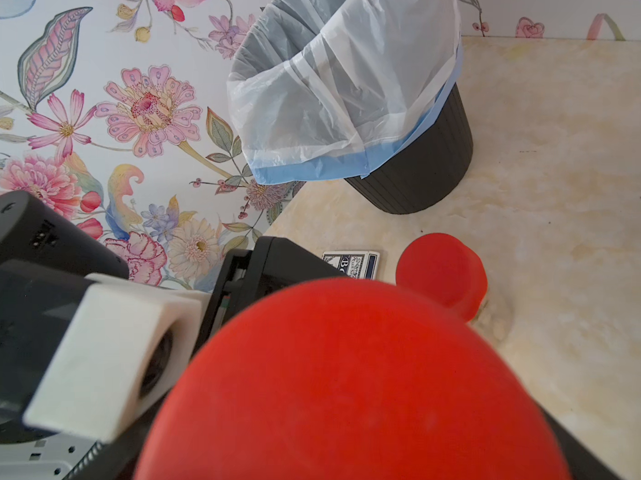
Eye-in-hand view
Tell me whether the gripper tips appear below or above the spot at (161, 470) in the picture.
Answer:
above
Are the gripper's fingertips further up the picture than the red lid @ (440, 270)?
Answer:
no
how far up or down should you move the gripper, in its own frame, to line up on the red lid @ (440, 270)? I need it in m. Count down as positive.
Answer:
+0.058
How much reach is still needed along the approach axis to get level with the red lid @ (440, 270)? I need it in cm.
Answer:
14.0
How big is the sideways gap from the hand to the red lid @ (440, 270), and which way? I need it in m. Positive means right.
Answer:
+0.076
